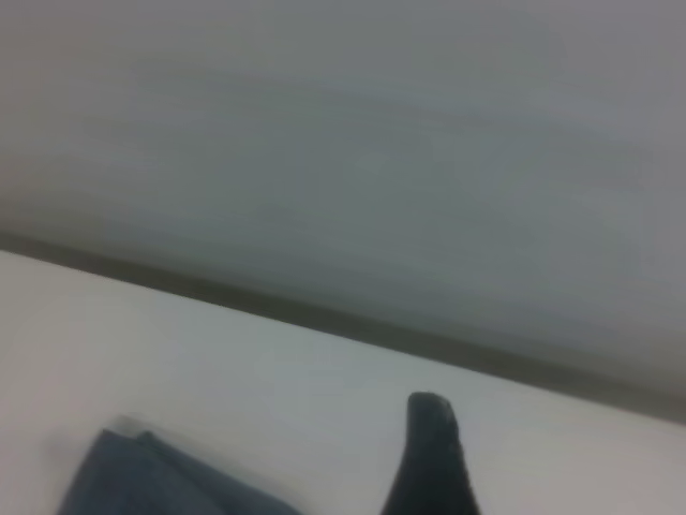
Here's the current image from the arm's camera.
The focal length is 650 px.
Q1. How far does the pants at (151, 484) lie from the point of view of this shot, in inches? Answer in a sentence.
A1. The distance from the camera to the pants at (151, 484) comes out to 22.0in.

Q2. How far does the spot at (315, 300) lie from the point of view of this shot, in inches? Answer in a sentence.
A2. The distance from the camera to the spot at (315, 300) comes out to 30.3in.

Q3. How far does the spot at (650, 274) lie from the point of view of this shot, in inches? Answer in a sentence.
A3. The distance from the camera to the spot at (650, 274) comes out to 22.4in.

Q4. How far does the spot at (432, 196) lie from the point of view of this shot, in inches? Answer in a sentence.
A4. The distance from the camera to the spot at (432, 196) comes out to 22.2in.

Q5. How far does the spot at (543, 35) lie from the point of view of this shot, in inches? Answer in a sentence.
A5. The distance from the camera to the spot at (543, 35) comes out to 16.3in.

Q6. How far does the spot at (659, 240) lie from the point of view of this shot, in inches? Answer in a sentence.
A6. The distance from the camera to the spot at (659, 240) comes out to 21.0in.

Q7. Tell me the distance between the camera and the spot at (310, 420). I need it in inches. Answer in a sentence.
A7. The picture puts the spot at (310, 420) at a depth of 25.1in.

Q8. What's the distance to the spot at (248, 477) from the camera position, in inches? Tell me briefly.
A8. From the lens, the spot at (248, 477) is about 24.1in away.

